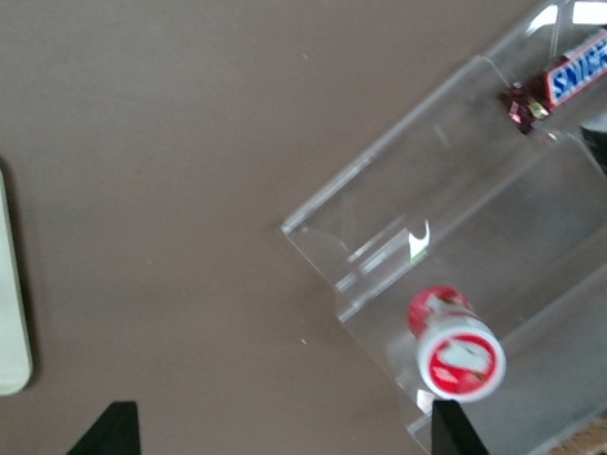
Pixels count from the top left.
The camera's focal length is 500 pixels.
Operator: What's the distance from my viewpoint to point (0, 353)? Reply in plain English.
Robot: Looks like 538 mm.
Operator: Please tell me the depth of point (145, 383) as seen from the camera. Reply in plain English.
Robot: 535 mm or so.
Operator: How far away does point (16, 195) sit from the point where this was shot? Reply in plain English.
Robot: Depth: 500 mm.
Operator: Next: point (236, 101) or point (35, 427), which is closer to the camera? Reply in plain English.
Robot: The closer one is point (236, 101).
